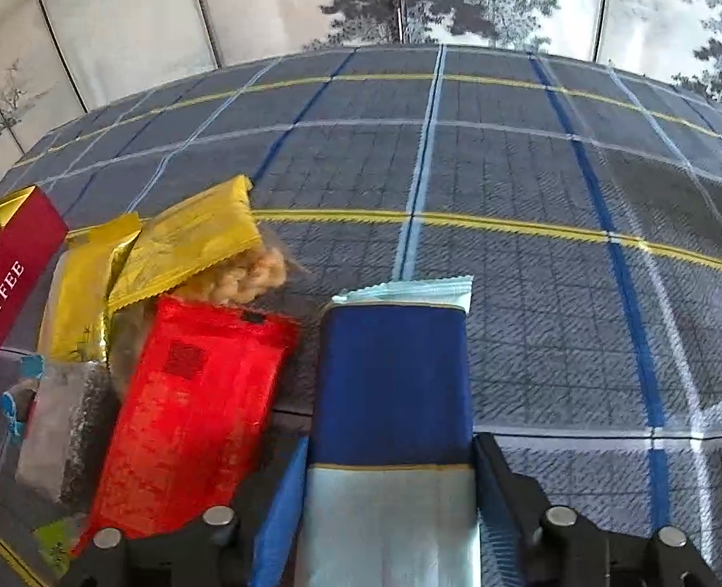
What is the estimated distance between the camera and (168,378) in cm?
12.6

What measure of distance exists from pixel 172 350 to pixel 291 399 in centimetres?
4.9

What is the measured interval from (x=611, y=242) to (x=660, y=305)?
4.3cm

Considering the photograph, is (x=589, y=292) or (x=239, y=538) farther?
(x=589, y=292)

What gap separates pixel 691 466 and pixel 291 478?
141 millimetres

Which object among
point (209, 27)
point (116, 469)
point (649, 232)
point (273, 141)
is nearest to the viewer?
point (116, 469)

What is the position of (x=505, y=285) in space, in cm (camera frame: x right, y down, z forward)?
(6.2, -0.4, 16.1)

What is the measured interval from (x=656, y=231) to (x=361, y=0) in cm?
84.9

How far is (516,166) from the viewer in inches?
8.60

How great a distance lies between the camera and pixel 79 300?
16.5 centimetres

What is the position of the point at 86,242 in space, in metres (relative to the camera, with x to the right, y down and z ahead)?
(-0.153, -0.033, 0.179)

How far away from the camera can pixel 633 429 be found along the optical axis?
111 mm

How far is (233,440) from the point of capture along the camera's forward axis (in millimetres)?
119

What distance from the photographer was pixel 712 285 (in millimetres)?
145

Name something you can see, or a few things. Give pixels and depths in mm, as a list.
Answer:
- blue packet (393, 444): 106 mm
- table (619, 342): 135 mm
- grey packet (58, 438): 111 mm
- red packet (192, 419): 119 mm

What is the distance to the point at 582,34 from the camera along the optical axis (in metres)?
0.692

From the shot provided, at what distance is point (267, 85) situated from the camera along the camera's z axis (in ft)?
1.202
